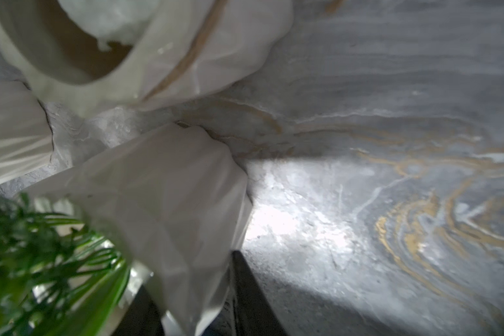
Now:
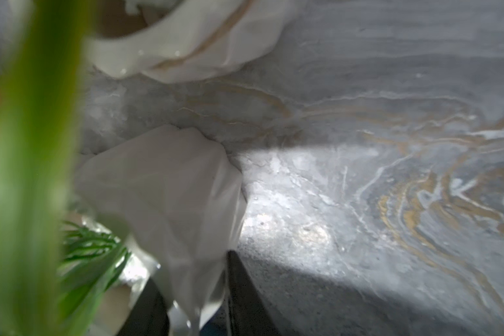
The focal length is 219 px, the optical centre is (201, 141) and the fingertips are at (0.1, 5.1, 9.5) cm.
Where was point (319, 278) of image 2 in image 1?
[318, 296]
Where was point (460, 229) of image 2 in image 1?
[468, 258]
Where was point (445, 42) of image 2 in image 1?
[443, 58]
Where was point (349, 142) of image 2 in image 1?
[344, 160]
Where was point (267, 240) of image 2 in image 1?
[265, 254]
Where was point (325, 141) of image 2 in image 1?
[318, 158]
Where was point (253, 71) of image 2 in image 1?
[244, 88]
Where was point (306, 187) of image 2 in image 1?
[301, 204]
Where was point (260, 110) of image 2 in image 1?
[253, 125]
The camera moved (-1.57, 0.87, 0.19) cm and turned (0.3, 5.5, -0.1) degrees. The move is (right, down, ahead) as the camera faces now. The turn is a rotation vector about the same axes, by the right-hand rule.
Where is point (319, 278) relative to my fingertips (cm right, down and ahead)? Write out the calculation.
In image 1: (318, 296)
Lens distortion: small
With the camera's turn undone = (318, 296) rotated by (-0.3, -5.5, 0.1) degrees = (292, 291)
Parallax in x = 292 − 319 = -27 px
Pixels from centre = 292 − 201 = 91 px
Depth = (focal length × move right − pixels from centre × move ahead) ÷ parallax = (219 × (-1.57) − 91 × 0.19) ÷ (-27) = (-343.83 − 17.29) ÷ (-27) = -361.12 ÷ (-27) = 13.4 cm
Right of the camera ≈ 7.3 cm
Down from the camera ≈ 7.8 cm
Offset = (right, down, depth) − fingertips = (7.3, 7.8, 13.4) − (0.1, 5.1, 9.5) = (7.2, 2.7, 3.9) cm
Between the fingers? no
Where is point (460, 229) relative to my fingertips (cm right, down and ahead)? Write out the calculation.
In image 1: (468, 258)
Lens distortion: small
With the camera's turn undone = (468, 258) rotated by (-0.3, -5.5, 0.1) degrees = (421, 248)
Parallax in x = 421 − 460 = -39 px
Pixels from centre = 421 − 201 = 220 px
Depth = (focal length × move right − pixels from centre × move ahead) ÷ parallax = (219 × (-1.57) − 220 × 0.19) ÷ (-39) = (-343.83 − 41.8) ÷ (-39) = -385.63 ÷ (-39) = 9.9 cm
Right of the camera ≈ 11.8 cm
Down from the camera ≈ 3.7 cm
Offset = (right, down, depth) − fingertips = (11.8, 3.7, 9.9) − (0.1, 5.1, 9.5) = (11.7, -1.4, 0.4) cm
Between the fingers? no
